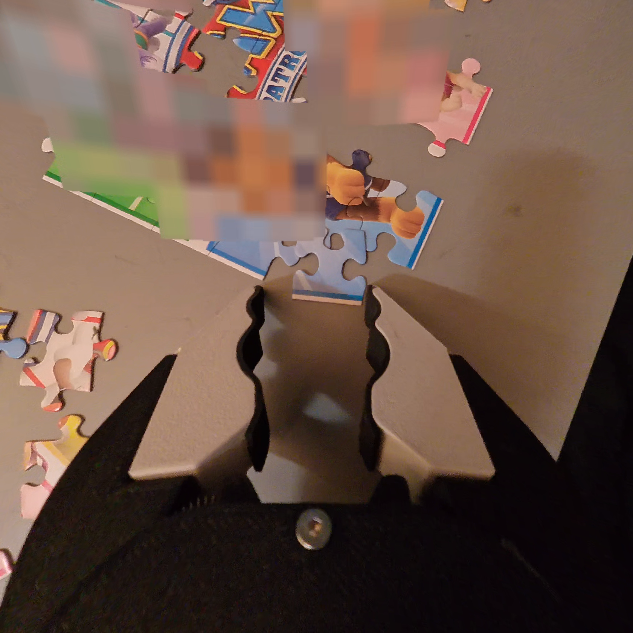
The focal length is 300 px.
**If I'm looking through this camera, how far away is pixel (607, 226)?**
0.159m

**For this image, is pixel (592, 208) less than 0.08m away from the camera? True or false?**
False

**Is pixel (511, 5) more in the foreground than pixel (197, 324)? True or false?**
False

